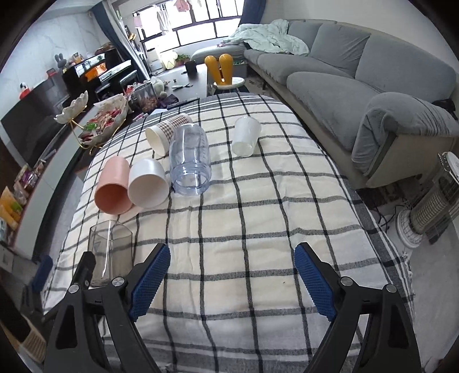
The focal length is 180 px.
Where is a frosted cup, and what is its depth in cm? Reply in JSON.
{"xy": [245, 136], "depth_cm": 29.2}
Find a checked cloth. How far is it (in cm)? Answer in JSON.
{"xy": [258, 229], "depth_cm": 23.2}
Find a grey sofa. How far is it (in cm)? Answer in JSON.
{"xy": [344, 75], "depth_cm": 87.7}
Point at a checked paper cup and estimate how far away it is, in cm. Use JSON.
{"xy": [168, 133], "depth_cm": 32.0}
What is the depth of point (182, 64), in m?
3.396
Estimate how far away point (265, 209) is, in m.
0.249
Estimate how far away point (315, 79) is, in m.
0.734
